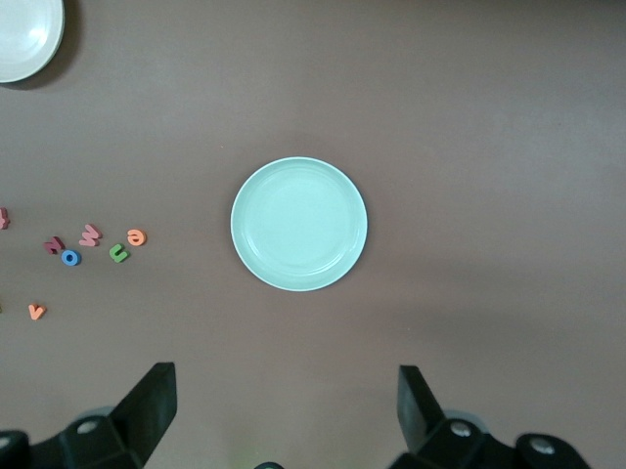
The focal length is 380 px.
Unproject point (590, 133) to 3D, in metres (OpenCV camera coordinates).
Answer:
(0.395, -0.148, 0.539)

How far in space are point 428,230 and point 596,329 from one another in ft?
1.043

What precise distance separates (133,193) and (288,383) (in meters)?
0.391

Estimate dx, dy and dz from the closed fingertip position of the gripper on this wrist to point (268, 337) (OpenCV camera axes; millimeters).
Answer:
(-65, 105, 450)

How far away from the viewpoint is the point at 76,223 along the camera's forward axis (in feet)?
1.917

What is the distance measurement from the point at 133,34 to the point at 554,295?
2.416ft

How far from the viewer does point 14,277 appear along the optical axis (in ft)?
1.982

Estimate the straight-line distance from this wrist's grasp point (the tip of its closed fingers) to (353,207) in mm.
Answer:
407

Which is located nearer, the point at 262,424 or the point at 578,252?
the point at 578,252

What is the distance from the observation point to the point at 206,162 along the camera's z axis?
0.561 m

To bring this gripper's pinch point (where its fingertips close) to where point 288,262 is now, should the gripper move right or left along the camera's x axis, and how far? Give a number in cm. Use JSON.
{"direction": "left", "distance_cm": 3.1}

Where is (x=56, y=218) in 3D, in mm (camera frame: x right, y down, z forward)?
(-404, -28, 584)

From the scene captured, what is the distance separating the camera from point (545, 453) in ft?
0.303

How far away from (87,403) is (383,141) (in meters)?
0.659

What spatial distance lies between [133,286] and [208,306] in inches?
4.90

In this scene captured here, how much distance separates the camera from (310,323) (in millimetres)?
607

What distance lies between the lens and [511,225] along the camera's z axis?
568 mm

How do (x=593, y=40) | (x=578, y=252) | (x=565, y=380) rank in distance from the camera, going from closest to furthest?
1. (x=593, y=40)
2. (x=578, y=252)
3. (x=565, y=380)

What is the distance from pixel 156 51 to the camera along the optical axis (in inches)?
20.93

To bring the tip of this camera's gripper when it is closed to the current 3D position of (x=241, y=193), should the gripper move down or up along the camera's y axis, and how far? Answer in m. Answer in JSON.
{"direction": "up", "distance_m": 0.120}

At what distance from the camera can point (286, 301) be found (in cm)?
60.1

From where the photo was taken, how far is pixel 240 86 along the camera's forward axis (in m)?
0.538

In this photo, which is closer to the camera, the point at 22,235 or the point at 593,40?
the point at 593,40

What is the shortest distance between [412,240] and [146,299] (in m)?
0.432

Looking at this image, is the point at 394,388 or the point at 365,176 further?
the point at 394,388

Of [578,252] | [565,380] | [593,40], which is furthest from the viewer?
[565,380]

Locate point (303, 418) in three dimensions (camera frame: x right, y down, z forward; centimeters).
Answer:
(-2.0, 31.1, 64.1)
